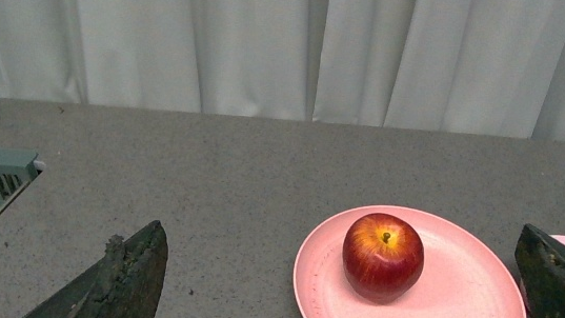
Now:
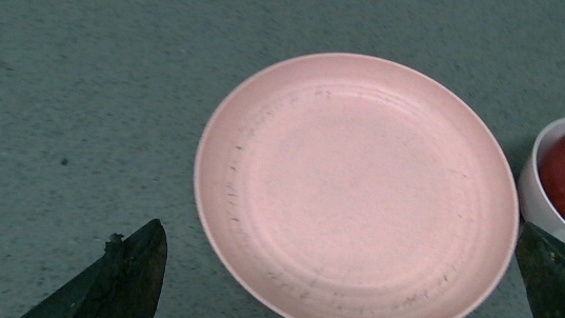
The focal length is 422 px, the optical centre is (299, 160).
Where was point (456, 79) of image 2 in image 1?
[458, 219]
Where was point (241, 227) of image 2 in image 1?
out of view
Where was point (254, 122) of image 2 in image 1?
[324, 256]
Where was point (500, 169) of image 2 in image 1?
[503, 275]
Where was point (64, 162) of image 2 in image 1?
[192, 293]
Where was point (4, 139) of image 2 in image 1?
hidden
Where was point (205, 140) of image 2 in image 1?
[297, 269]
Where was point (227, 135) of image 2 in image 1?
[308, 266]
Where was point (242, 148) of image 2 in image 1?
[319, 275]
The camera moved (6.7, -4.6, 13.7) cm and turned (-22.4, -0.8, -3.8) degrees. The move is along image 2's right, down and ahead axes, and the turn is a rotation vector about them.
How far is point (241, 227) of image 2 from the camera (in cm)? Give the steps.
Match in image 1: out of view, so can't triangulate
Estimated depth ~ 28.2 cm
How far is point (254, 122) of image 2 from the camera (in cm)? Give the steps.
Match in image 1: (324, 256)
Lens distortion: small
With the camera's turn undone = (324, 256) rotated by (22.4, 0.8, 3.8) degrees = (329, 91)
Disparity in x = 329 - 254 = 75 px
Pixels from centre = 329 - 299 = 30 px
Depth = (focal length * move right - pixels from centre * move ahead) / disparity = (422 * 6.7 - 30 * 13.7) / 75 = (2827.4 - 411) / 75 = 2416.4 / 75 = 32.2 cm
